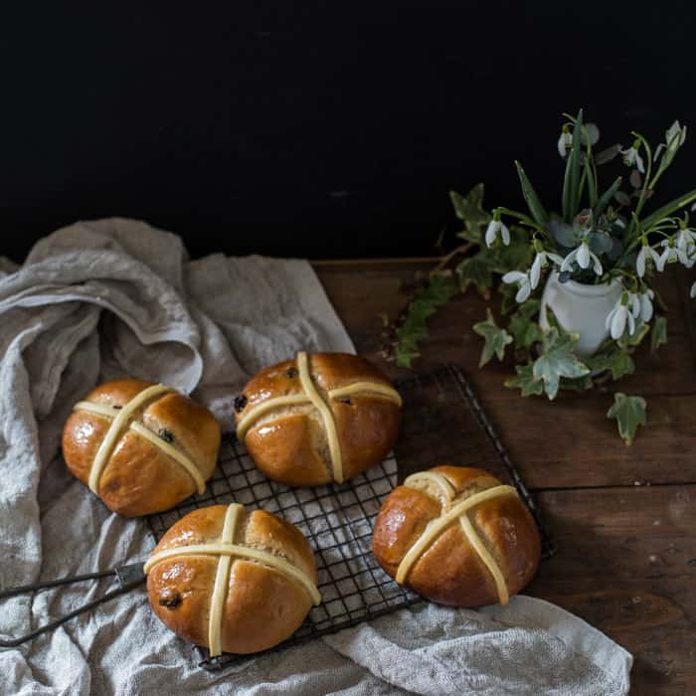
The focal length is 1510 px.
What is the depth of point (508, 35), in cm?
89.9
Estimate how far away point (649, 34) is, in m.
0.893
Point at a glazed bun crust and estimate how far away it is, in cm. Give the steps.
Location: (452, 544)
Edges: (375, 524), (540, 554)
Size in the image = √((540 - 375)² + (554 - 524)²) = 168 px
Actual size ≈ 9.4 cm
Distance = focal length × actual size / size in the image = 1510 × 9.4 / 168 = 84.5 cm
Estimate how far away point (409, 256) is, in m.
1.041
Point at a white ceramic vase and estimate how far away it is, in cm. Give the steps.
Location: (580, 309)
Edges: (544, 287), (608, 330)
Size in the image = √((608 - 544)² + (330 - 287)²) = 77 px
Actual size ≈ 4.7 cm
Distance = focal length × actual size / size in the image = 1510 × 4.7 / 77 = 92.2 cm
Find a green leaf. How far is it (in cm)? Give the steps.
Location: (573, 173)
Edges: (568, 222), (581, 108)
Size in the image = √((581 - 568)² + (222 - 108)²) = 115 px
Actual size ≈ 6.6 cm
Distance = focal length × actual size / size in the image = 1510 × 6.6 / 115 = 86.7 cm
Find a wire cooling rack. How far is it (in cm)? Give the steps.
Location: (360, 502)
Edges: (196, 648), (488, 422)
Size in the image = √((488 - 196)² + (648 - 422)²) = 369 px
Actual size ≈ 22.3 cm
Distance = focal length × actual size / size in the image = 1510 × 22.3 / 369 = 91.3 cm
